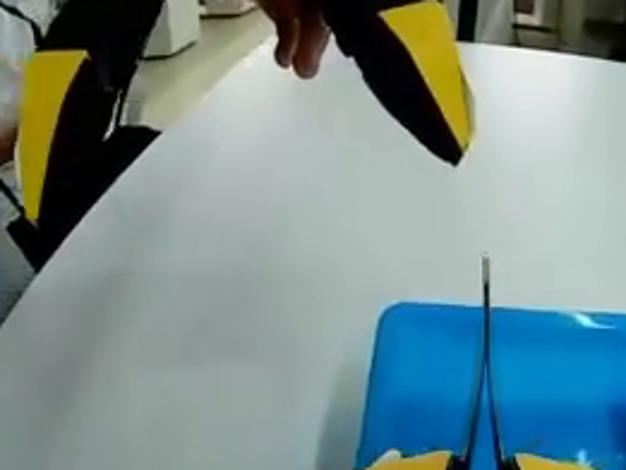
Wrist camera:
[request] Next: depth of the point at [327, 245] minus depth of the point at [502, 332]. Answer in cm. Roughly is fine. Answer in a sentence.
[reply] The depth of the point at [327, 245] exceeds that of the point at [502, 332] by 12 cm.
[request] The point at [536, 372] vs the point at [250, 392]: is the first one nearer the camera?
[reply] yes
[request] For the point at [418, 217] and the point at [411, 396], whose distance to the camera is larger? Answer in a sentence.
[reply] Between the point at [418, 217] and the point at [411, 396], the greater distance from the camera belongs to the point at [418, 217].
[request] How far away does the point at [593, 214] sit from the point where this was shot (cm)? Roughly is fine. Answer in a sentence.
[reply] The picture puts the point at [593, 214] at a depth of 29 cm.
